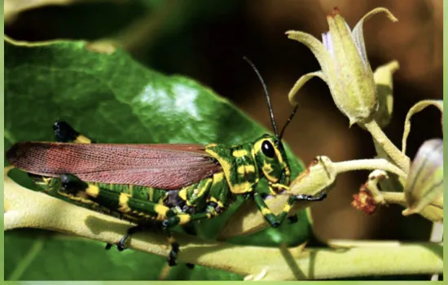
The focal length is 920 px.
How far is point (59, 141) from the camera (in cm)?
13.2
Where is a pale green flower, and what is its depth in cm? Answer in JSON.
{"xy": [343, 67], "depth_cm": 11.2}
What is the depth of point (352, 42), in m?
0.111
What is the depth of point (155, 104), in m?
0.137
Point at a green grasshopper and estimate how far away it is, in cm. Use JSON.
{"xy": [160, 176], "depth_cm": 13.2}
